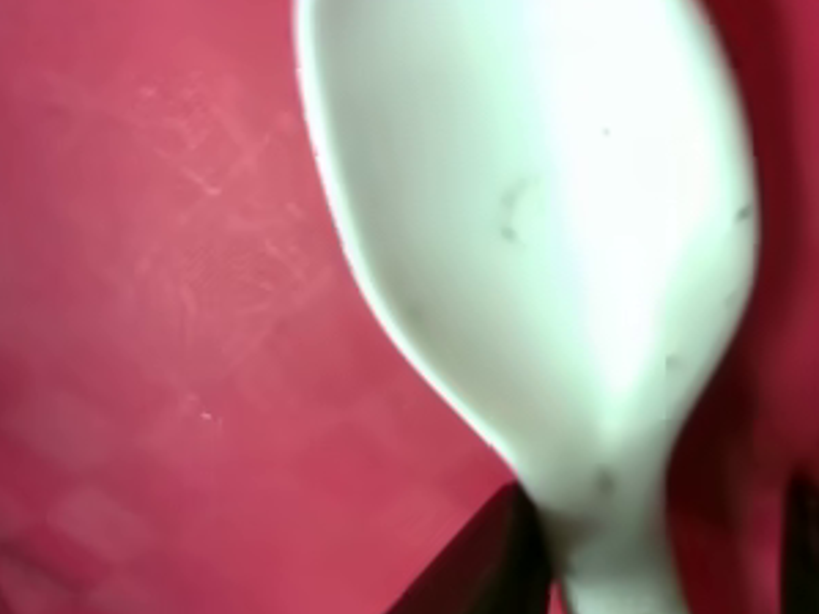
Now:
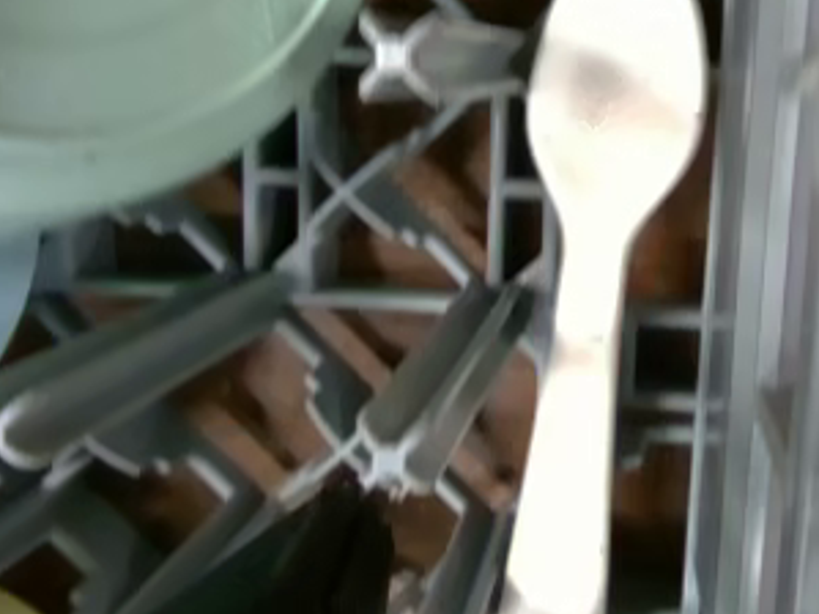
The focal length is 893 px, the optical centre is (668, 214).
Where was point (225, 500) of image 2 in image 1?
out of view
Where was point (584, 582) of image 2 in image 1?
out of view
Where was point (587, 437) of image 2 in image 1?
out of view
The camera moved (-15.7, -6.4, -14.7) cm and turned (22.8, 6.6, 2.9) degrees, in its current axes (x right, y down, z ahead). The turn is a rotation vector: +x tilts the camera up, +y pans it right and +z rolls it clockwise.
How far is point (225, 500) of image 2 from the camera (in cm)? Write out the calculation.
Match in image 1: out of view, so can't triangulate
Estimated depth ~ 20.1 cm
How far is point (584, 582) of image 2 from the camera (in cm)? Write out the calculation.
Match in image 1: out of view, so can't triangulate
Estimated depth ~ 17.1 cm
